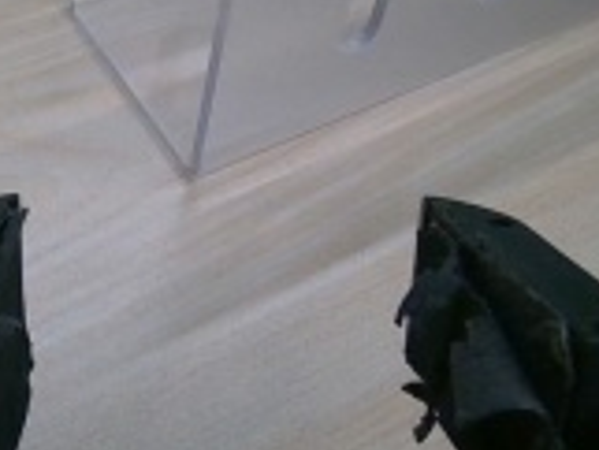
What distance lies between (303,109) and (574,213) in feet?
0.229

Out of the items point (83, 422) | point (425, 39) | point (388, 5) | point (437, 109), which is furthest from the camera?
point (437, 109)

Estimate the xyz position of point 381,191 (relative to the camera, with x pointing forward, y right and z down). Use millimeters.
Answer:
(194, 18, -8)

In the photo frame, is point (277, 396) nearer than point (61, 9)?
Yes

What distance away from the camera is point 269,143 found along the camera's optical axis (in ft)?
0.618

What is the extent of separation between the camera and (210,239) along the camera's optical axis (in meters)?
0.176

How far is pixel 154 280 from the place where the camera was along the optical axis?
167 mm

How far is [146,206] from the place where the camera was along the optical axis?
17.7cm

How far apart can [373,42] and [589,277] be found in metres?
0.099

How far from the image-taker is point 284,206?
0.185 m

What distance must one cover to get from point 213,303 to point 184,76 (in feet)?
0.210

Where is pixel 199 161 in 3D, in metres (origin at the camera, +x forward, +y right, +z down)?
(0.172, -0.022, -0.014)

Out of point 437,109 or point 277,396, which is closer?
point 277,396

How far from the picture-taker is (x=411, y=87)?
210 millimetres

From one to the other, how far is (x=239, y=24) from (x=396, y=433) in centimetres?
8.2

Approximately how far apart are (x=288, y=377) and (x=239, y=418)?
0.013 metres

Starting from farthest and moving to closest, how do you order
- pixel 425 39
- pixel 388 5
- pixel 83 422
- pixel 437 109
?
pixel 437 109 → pixel 425 39 → pixel 388 5 → pixel 83 422

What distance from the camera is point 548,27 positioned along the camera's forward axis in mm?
230

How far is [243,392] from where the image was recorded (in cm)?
15.8

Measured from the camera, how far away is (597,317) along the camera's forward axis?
0.262ft

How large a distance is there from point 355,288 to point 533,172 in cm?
5.9

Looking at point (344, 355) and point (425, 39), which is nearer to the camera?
point (344, 355)

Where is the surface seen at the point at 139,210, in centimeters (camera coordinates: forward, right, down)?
(17.6, -3.6, -0.3)
